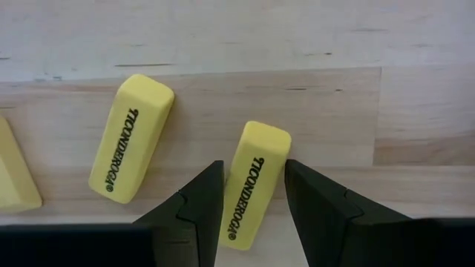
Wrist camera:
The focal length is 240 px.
Express the yellow eraser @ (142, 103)'s location in a fingertip-centered frame whose axes match the camera (x right, y forward, z up). Units: meters.
[-0.050, -0.008, 0.030]
